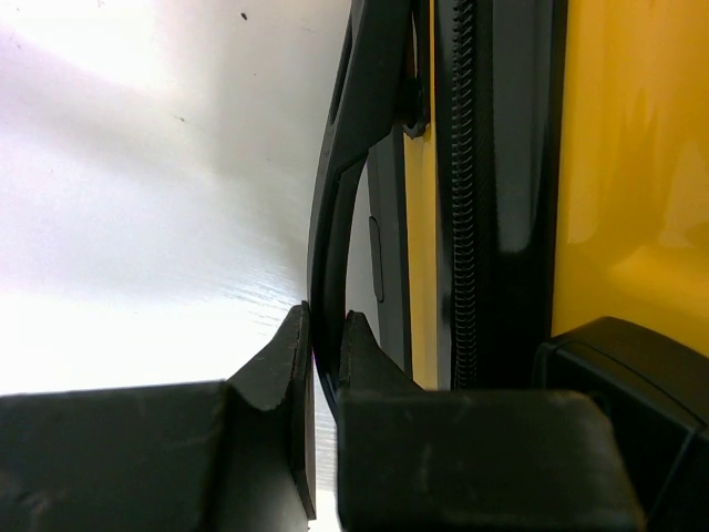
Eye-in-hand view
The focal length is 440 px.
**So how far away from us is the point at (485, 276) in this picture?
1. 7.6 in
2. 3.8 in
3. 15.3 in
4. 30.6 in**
2.

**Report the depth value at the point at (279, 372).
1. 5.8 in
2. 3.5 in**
2.

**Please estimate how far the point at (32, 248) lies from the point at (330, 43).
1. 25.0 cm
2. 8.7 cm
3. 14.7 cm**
3.

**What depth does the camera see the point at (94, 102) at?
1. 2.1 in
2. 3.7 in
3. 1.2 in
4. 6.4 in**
4.

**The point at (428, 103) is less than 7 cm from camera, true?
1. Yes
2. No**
2.

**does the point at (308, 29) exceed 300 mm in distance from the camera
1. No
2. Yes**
1.

